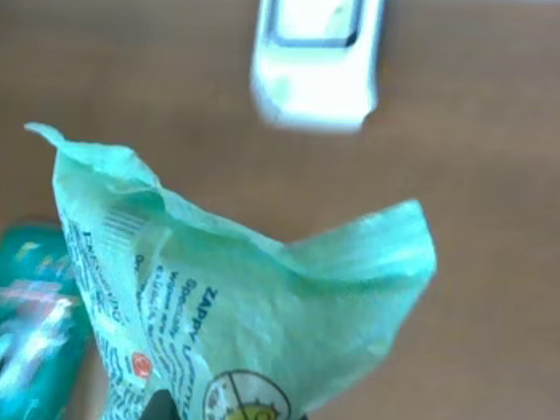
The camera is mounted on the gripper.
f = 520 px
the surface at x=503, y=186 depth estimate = 391 mm
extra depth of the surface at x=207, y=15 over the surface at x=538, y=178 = 138 mm
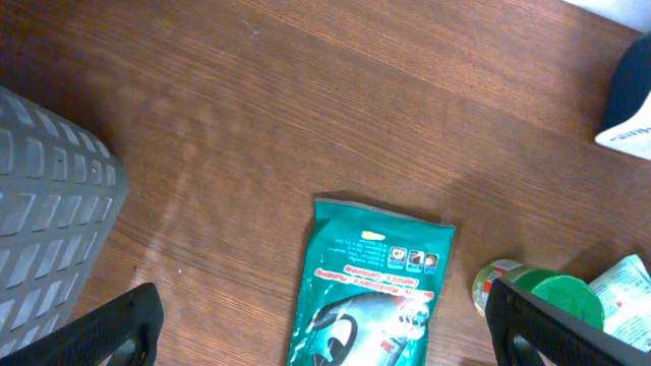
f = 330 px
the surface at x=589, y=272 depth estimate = 345 mm
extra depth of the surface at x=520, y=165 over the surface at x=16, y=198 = 174 mm
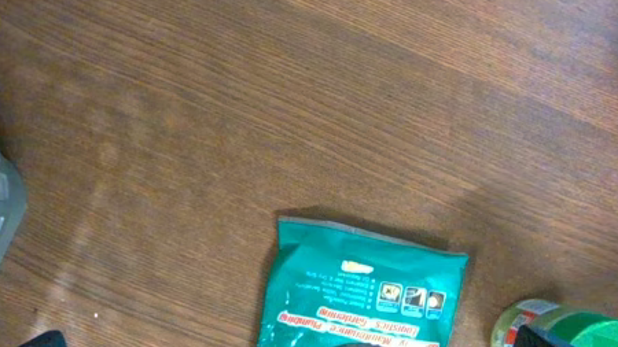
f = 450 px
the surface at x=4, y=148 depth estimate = 326 mm
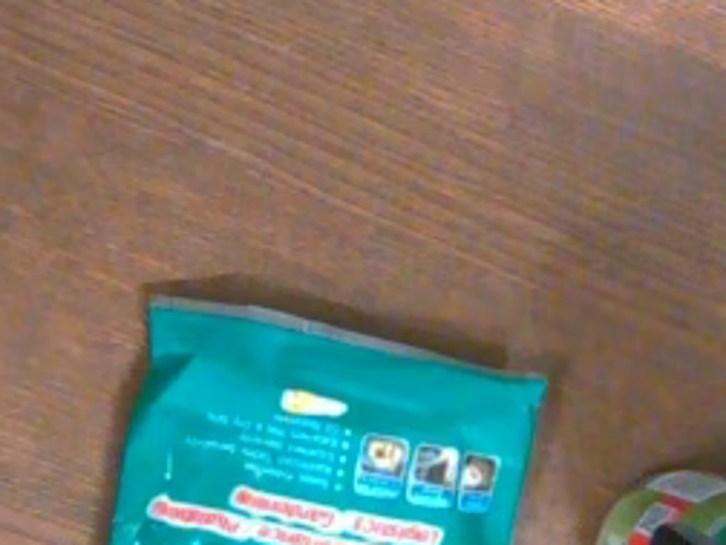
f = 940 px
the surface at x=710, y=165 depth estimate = 384 mm
